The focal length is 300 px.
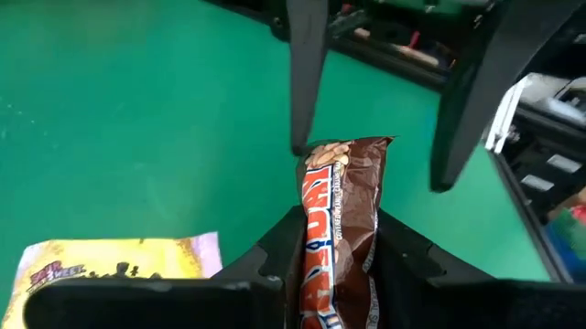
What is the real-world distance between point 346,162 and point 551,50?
3.63 inches

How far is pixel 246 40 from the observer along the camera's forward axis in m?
0.355

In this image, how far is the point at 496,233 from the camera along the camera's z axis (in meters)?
0.234

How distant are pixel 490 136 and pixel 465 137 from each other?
304 mm

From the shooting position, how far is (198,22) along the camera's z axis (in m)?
0.349

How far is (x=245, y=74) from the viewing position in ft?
0.966

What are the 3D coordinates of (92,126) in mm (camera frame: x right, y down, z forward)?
(-130, -26, 188)

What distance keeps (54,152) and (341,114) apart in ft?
0.741

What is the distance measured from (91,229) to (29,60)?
0.162 m

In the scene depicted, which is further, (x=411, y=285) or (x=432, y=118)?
(x=432, y=118)

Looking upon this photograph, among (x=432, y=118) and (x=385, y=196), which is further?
(x=432, y=118)

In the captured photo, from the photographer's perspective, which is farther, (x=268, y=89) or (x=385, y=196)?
(x=268, y=89)

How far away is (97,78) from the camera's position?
224 millimetres

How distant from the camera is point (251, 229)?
0.554 ft

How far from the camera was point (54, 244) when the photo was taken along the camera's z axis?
12.8 centimetres

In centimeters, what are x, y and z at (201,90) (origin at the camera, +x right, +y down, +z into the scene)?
(-8.0, -6.6, 25.2)

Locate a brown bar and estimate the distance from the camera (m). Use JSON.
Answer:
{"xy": [336, 219], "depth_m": 0.085}

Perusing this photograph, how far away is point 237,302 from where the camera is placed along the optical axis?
0.119ft
